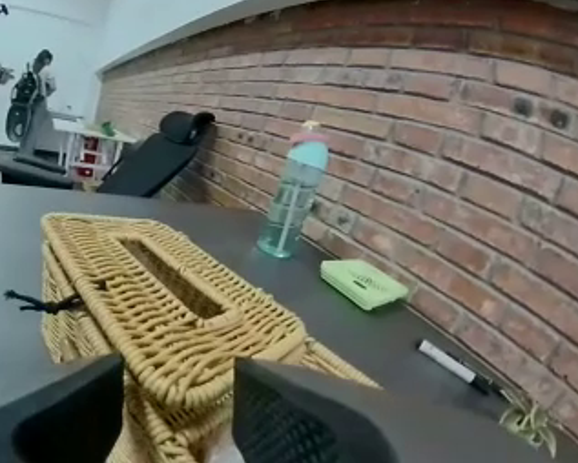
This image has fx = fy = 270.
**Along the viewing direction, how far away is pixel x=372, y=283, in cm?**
I'd estimate 55.4 cm.

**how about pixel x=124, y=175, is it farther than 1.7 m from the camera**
no

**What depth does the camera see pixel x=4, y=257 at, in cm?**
Somewhere near 21.2 cm.

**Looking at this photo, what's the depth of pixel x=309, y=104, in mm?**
About 808 mm.

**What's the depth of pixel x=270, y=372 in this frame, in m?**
Approximately 0.090 m.

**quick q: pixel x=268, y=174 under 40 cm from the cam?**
no

